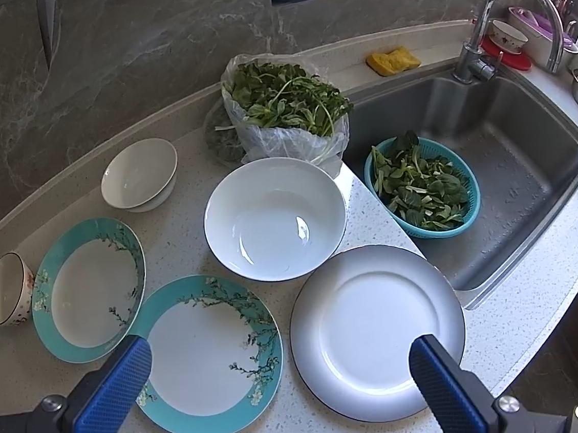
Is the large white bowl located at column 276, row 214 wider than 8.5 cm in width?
yes
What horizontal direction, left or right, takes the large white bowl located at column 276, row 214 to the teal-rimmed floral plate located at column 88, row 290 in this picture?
left
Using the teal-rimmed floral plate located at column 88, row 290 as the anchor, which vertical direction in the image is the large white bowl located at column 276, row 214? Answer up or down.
up
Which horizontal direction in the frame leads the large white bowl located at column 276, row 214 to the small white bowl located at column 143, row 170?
left
